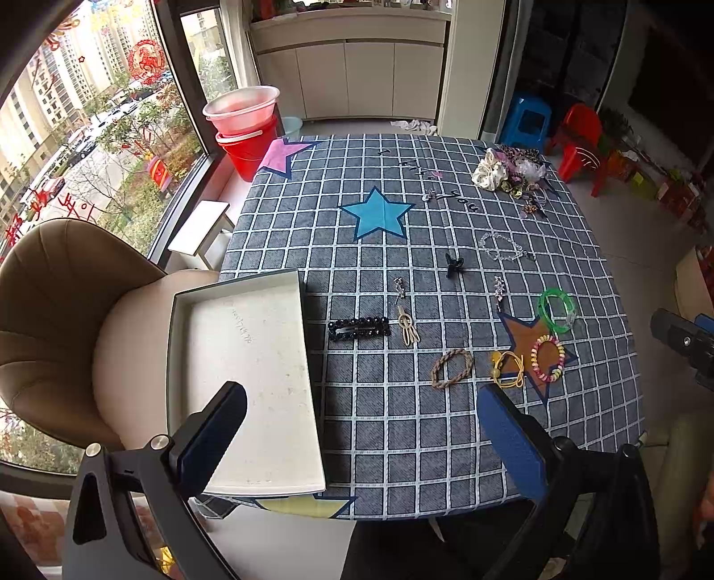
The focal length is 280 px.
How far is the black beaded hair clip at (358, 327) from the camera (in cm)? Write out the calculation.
Physical size ~ 8.3 cm
Opposite edges: (328, 330), (389, 326)
Size in the image = sqrt((389 - 328)**2 + (330 - 326)**2) = 61 px
Distance = focal length * physical size / size in the image = 280 * 8.3 / 61 = 38.1 cm
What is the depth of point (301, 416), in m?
0.319
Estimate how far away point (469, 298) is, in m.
0.388
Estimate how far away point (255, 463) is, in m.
0.291
